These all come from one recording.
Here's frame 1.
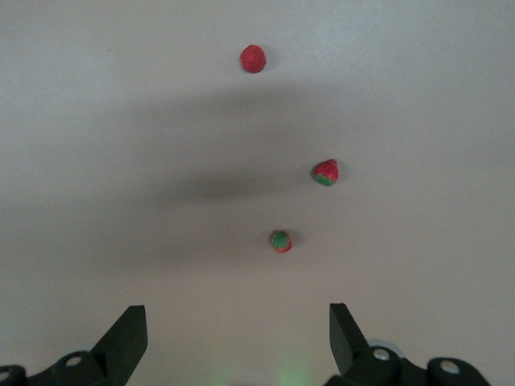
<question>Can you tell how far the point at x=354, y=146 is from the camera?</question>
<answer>~433 mm</answer>
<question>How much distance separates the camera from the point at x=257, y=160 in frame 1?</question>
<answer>~454 mm</answer>
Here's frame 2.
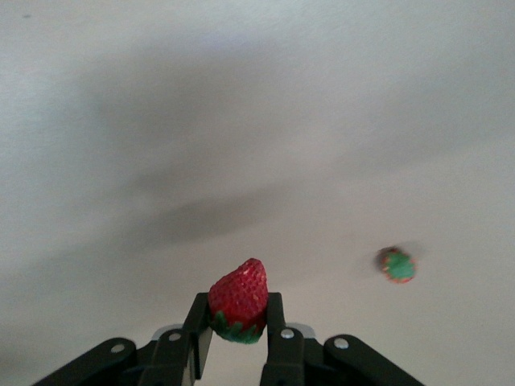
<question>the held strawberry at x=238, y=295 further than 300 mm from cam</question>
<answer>No</answer>
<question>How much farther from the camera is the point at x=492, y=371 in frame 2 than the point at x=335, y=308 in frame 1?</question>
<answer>287 mm</answer>
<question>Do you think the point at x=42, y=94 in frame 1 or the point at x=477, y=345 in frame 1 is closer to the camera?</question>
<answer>The point at x=42, y=94 in frame 1</answer>
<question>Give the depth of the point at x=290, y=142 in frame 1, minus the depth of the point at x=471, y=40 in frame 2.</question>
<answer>214 mm</answer>
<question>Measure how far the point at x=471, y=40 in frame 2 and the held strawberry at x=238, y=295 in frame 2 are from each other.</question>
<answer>~243 mm</answer>
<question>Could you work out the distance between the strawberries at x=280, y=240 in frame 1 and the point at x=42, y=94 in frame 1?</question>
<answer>~409 mm</answer>
